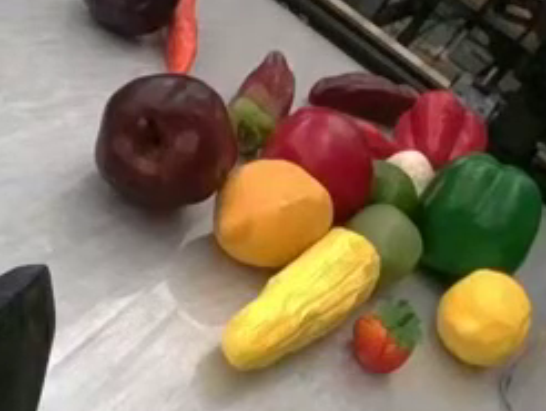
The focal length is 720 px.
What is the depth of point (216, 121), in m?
0.348
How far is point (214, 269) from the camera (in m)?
0.361
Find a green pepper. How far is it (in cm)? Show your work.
Pixel: (478, 221)
Edges: (452, 276), (503, 165)
Apparent span = √((503 − 452)² + (276 − 165)²) = 122 px
True span ≈ 7.6 cm
Distance = focal length × true span / apparent span = 720 × 7.6 / 122 = 44.9 cm
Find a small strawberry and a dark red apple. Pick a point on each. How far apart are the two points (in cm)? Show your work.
Small strawberry: at (385, 327), depth ≈ 35.1 cm
Dark red apple: at (167, 149), depth ≈ 33.6 cm
Gap across the image ≈ 13.5 cm
Depth gap = 35.1 − 33.6 = 1.5 cm
Total distance = √(gap across the image² + depth gap²) = √(13.5² + 1.5²) = 13.6 cm
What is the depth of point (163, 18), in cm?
51.0
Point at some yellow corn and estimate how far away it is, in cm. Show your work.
Pixel: (311, 294)
Edges: (277, 273), (325, 334)
Apparent span = √((325 − 277)² + (334 − 273)²) = 78 px
True span ≈ 3.5 cm
Distance = focal length × true span / apparent span = 720 × 3.5 / 78 = 32.3 cm
